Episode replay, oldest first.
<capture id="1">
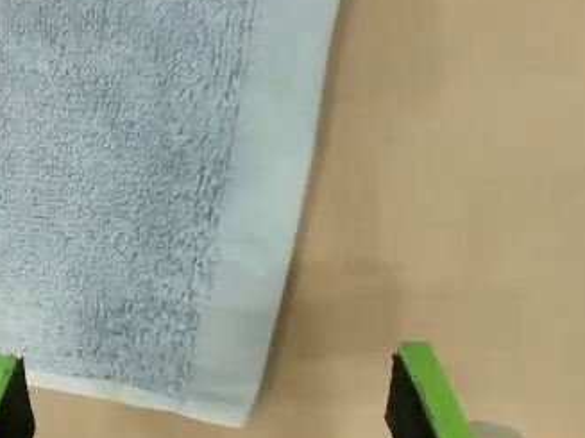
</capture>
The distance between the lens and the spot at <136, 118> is 0.15 metres.
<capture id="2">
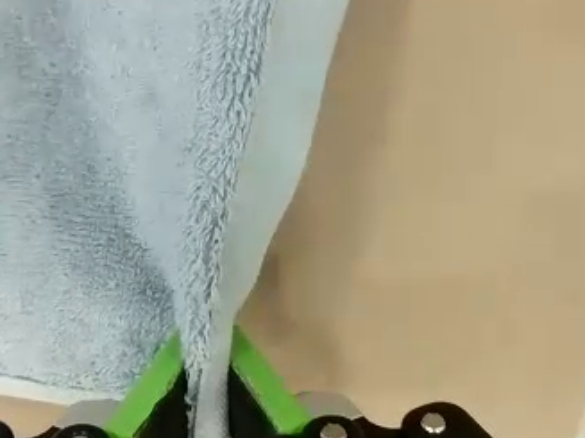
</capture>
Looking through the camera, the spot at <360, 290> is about 0.19 metres away.
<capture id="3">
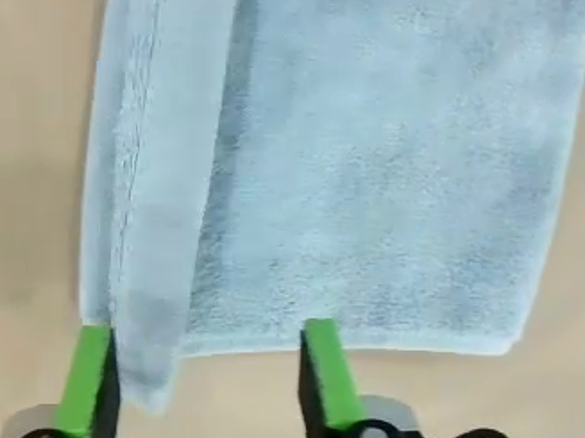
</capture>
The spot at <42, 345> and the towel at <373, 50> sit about 0.13 metres from each other.
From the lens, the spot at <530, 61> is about 0.22 metres away.
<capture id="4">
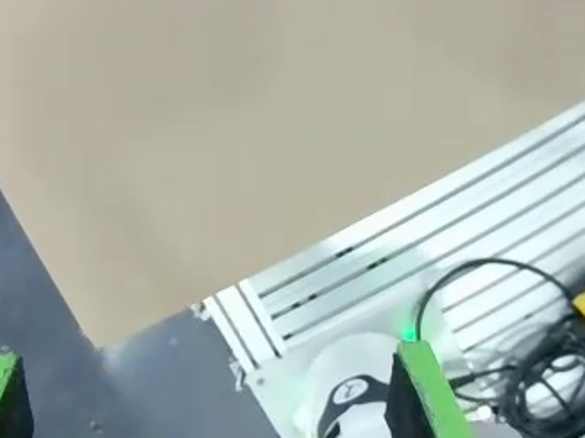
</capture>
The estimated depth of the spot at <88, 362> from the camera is 1.60 metres.
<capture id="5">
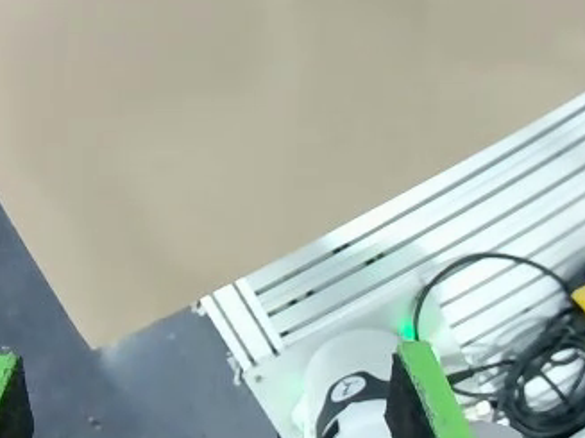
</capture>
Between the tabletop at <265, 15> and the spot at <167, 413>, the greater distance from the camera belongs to the spot at <167, 413>.
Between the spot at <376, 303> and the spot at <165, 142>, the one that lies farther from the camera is the spot at <376, 303>.
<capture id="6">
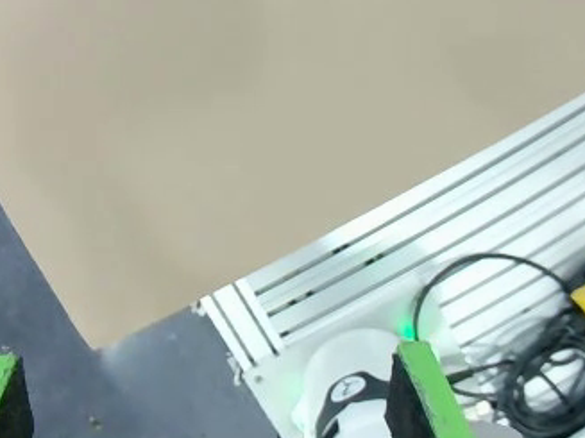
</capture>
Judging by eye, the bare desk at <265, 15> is 0.54 metres from the camera.
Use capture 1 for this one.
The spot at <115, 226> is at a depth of 0.16 metres.
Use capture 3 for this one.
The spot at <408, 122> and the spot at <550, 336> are 0.13 metres apart.
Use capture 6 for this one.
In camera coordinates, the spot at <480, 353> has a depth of 0.76 metres.
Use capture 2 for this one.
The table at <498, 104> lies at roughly 0.18 metres from the camera.
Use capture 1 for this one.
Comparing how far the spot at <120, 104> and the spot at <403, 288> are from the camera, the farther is the spot at <403, 288>.
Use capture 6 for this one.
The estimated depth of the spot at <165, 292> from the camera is 0.60 metres.
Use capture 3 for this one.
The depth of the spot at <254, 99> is 0.18 metres.
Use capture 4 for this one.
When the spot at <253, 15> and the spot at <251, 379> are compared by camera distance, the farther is the spot at <251, 379>.
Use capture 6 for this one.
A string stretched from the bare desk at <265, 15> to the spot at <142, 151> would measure 0.16 metres.
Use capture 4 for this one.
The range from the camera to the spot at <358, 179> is 0.58 metres.
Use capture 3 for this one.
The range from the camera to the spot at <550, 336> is 0.28 metres.
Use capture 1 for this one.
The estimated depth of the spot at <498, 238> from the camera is 0.17 metres.
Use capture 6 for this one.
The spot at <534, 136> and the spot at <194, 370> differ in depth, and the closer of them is the spot at <534, 136>.
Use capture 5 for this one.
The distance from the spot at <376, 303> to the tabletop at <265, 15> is 0.36 metres.
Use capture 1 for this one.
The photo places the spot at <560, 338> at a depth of 0.18 metres.
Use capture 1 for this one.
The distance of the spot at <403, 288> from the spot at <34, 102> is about 0.10 metres.
